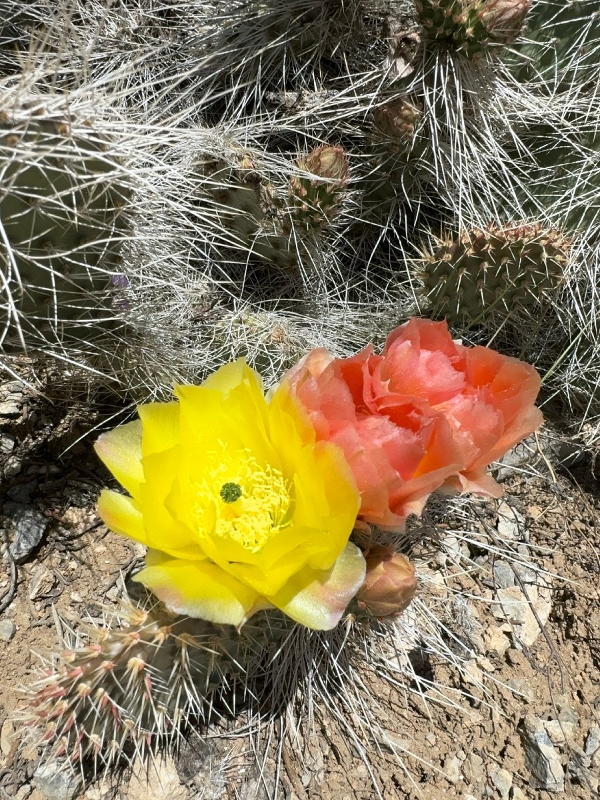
Q: Given the point at x=315, y=649 and the flower center at x=243, y=500, return the one farther from the camera.
A: the flower center at x=243, y=500
B: the point at x=315, y=649
A: B
Q: Farther one, the point at x=379, y=655 or the yellow petal at x=199, y=589?
A: the point at x=379, y=655
B: the yellow petal at x=199, y=589
A: A
Q: How far from the camera would you say the prickly pear cactus at x=137, y=683 is?
A: 342 millimeters
B: 242 millimeters
A: B
Q: What's the camera's distance to the point at x=159, y=382?
A: 342 millimeters
B: 191 millimeters
A: A
Q: What is the direct line distance between the flower center at x=243, y=500 and the prickly pear cactus at x=137, y=683?
A: 15 millimeters
B: 30 millimeters
C: 61 millimeters
A: C
Q: Now find how far the yellow petal at x=199, y=589 is from the point at x=159, y=382.
A: 136 millimeters
B: 296 millimeters
A: A
